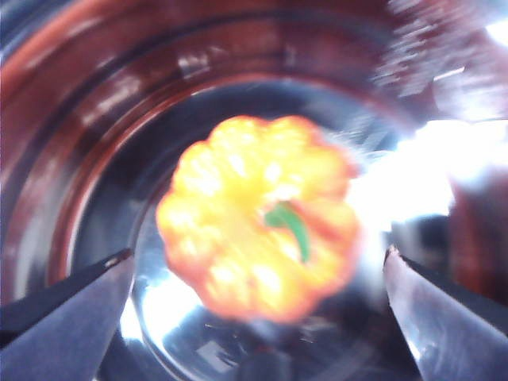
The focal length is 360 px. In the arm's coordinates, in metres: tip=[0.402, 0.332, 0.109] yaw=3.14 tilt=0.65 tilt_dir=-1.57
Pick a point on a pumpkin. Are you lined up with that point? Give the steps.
Pumpkin: pixel (261, 217)
Where the gripper would land, going straight down: (259, 258)
Error right in the picture ≈ 0.000 m
Error up in the picture ≈ 0.014 m
Picture right, in the arm's axes = (cos(yaw), sin(yaw)) = (cos(3.14), sin(3.14)) = (-1.000, 0.002)
Picture up, in the arm's axes = (-sin(yaw), cos(yaw)) = (-0.002, -1.000)
Move = error right * picture right + error up * picture up = 0.000 * (-1.000, 0.002) + 0.014 * (-0.002, -1.000) = (0.000, -0.014) m
New position = tip + move = (0.402, 0.332) + (0.000, -0.014) = (0.402, 0.318) m
Length of the move = sqrt(0.000^2 + (-0.014)^2) = 0.014 m
Lined up (within 0.02 m)? 0.014 < 0.02, so yes
